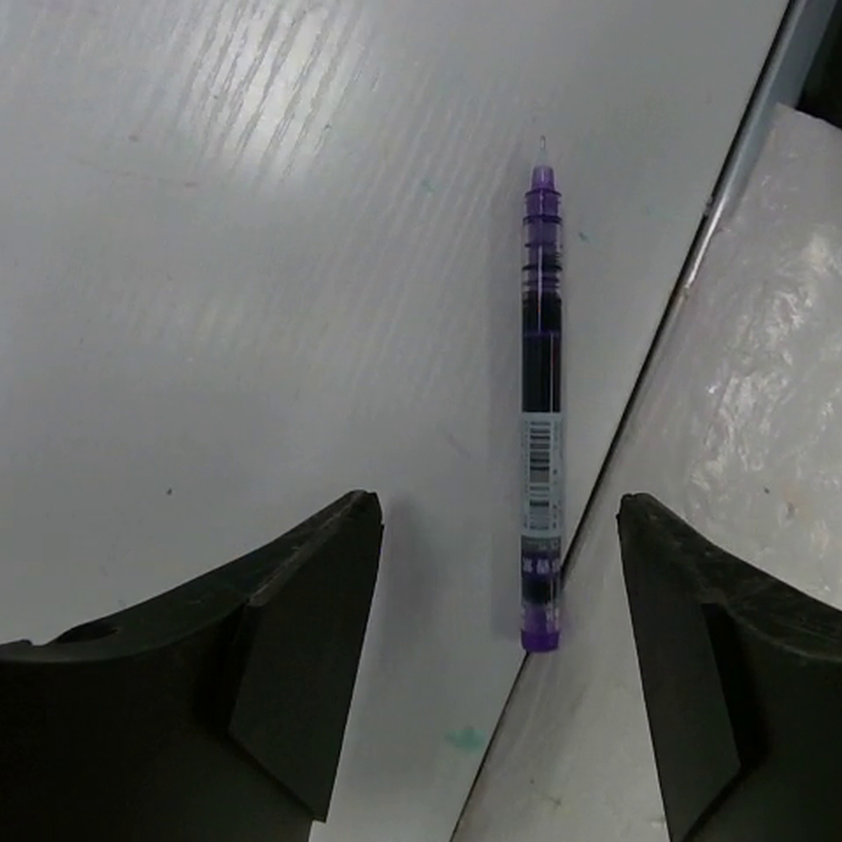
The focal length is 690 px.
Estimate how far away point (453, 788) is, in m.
0.171
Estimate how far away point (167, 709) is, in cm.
6.4
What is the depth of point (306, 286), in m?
0.160
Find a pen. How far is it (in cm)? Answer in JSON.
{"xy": [541, 539], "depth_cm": 16.4}
